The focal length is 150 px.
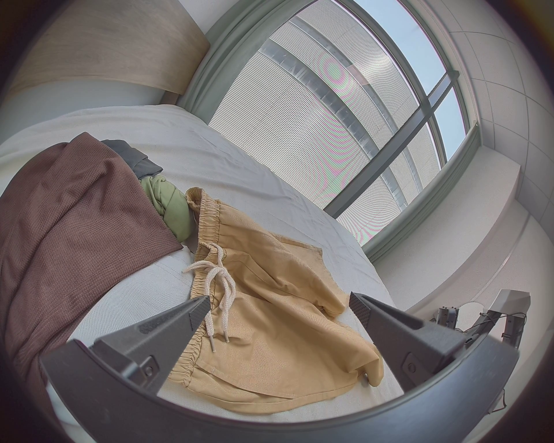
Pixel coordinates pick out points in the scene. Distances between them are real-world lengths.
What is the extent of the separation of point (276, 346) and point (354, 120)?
1.503 metres

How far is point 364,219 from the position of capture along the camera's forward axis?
151.3cm

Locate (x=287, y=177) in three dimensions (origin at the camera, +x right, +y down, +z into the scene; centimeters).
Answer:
(9.4, -37.8, 124.1)

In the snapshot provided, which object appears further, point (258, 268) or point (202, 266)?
point (258, 268)

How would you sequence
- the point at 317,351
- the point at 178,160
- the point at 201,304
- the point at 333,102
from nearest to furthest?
the point at 201,304 < the point at 317,351 < the point at 178,160 < the point at 333,102

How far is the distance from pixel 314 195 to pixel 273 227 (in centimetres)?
104.2

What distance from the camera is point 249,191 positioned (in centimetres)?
51.4

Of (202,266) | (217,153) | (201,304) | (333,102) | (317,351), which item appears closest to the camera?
(201,304)

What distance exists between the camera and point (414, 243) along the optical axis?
148.3 cm

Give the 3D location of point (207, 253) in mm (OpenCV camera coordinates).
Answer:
(-94, 44, 191)

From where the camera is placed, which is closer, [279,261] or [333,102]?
[279,261]

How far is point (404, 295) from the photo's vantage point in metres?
1.319

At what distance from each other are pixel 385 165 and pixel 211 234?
5.103ft

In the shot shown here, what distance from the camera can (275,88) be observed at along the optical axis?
2.758 ft

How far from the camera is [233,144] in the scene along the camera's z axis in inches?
35.36

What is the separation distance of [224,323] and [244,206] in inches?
12.92

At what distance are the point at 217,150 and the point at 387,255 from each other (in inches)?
86.38

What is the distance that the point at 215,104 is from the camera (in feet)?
2.577

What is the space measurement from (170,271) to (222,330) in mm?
92

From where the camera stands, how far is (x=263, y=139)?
103.8 centimetres

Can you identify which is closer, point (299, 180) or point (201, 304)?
point (201, 304)

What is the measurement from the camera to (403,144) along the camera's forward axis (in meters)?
1.043

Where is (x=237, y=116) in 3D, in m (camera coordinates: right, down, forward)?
(-0.285, -0.754, 0.919)
